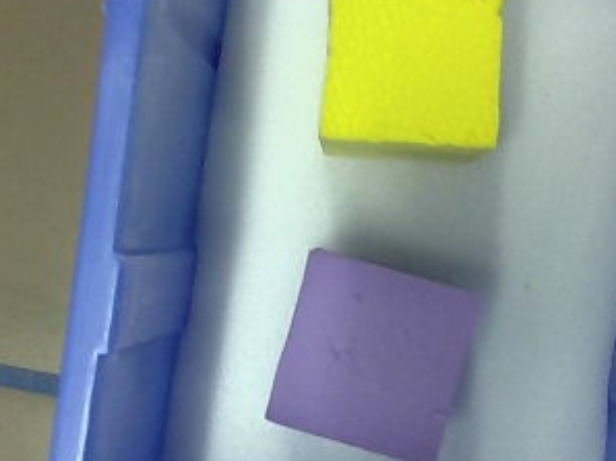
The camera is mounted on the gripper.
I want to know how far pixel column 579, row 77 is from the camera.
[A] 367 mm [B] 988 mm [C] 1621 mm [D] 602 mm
A
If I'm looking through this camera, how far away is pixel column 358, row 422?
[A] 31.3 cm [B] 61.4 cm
A
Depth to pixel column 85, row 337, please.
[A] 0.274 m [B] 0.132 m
A
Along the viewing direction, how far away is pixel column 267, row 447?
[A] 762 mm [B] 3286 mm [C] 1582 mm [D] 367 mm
D
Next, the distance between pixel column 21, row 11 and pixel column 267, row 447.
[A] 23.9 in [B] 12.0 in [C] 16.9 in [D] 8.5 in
D
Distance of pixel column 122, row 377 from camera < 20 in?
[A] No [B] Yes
B
